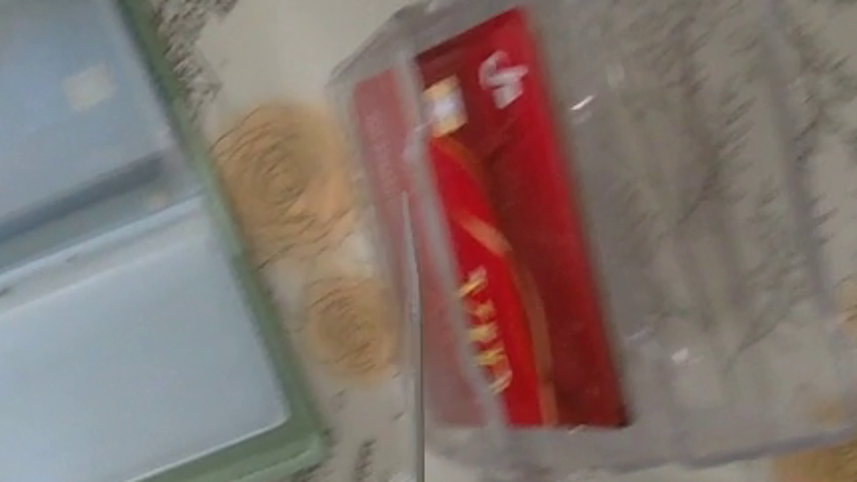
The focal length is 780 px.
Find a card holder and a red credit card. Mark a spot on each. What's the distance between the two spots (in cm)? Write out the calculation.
Card holder: at (74, 341), depth: about 19.8 cm
Red credit card: at (491, 110), depth: about 16.3 cm
Offset in the image plane: about 11.5 cm
Depth offset = 19.8 - 16.3 = 3.5 cm
Straight-line distance = sqrt(offset in the image plane^2 + depth offset^2) = sqrt(11.5^2 + 3.5^2) = 12.0 cm
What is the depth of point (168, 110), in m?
0.200
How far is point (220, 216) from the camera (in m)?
0.200
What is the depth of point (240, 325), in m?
0.199
